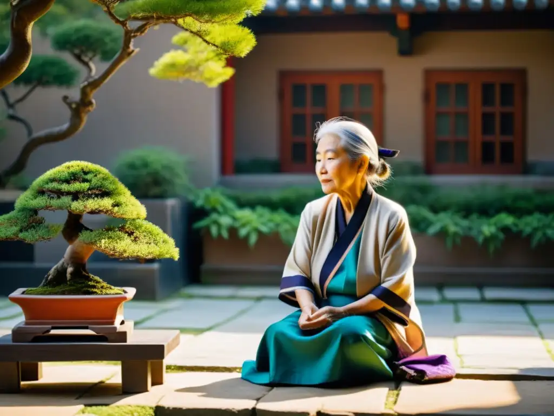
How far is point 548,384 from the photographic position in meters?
4.75

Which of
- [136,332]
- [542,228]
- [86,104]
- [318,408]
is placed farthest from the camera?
[542,228]

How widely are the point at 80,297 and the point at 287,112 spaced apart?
23.1 feet

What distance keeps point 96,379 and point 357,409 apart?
5.35 ft

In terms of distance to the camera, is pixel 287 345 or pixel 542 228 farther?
pixel 542 228

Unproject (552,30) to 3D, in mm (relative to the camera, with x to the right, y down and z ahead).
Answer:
(3450, -2224, 10977)

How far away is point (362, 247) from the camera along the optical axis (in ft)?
15.4

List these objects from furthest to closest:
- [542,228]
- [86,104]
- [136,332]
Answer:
1. [542,228]
2. [86,104]
3. [136,332]

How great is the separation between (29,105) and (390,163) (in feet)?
14.6

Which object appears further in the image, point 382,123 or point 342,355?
point 382,123

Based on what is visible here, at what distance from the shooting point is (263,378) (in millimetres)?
4766

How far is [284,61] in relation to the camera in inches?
447

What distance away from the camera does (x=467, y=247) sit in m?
9.61

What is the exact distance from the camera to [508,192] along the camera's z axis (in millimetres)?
9938

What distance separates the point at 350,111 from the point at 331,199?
6.34 metres

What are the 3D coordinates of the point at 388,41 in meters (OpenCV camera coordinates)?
(1.43, -2.12, 11.22)

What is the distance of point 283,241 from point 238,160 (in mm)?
2066

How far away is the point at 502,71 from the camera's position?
1106cm

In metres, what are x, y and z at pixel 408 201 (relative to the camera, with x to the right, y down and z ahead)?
(1.50, -0.08, 9.98)

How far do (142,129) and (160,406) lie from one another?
21.6 ft

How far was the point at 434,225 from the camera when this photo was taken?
9.39m

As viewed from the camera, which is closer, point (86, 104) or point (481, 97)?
point (86, 104)

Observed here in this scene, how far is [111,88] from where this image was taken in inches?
413
